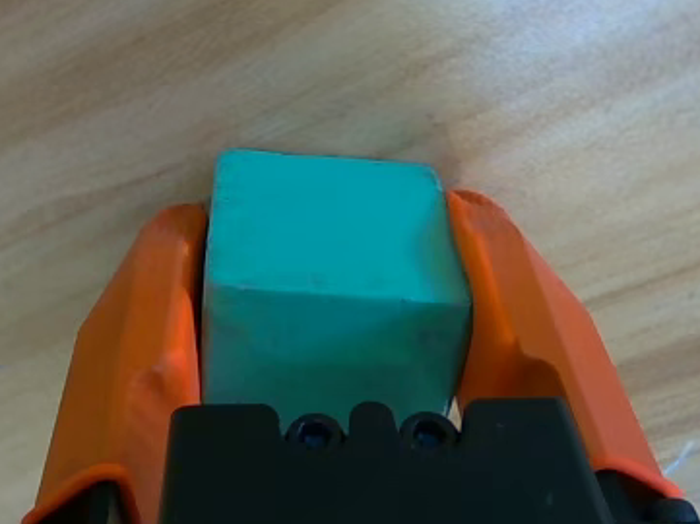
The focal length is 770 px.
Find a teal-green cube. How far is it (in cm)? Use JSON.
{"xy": [334, 290], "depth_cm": 11.1}
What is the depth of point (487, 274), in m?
0.11
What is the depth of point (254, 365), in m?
0.12
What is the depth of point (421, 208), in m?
0.13
